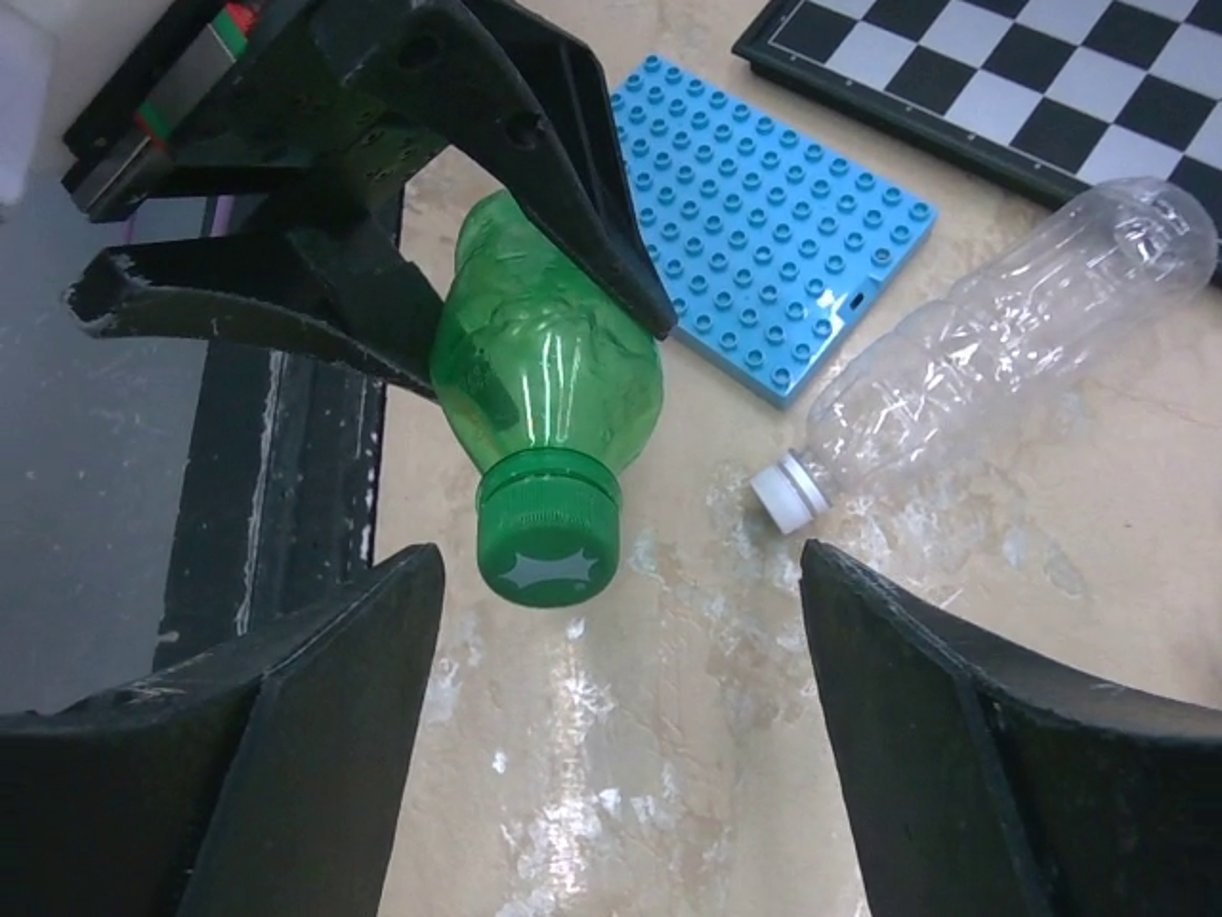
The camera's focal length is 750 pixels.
narrower than 5.6 centimeters, the green cap? True or false?

True.

narrower than 10 centimeters, the green bottle? True or false?

True.

Do you think the green cap or the green bottle is closer to the camera?

green cap

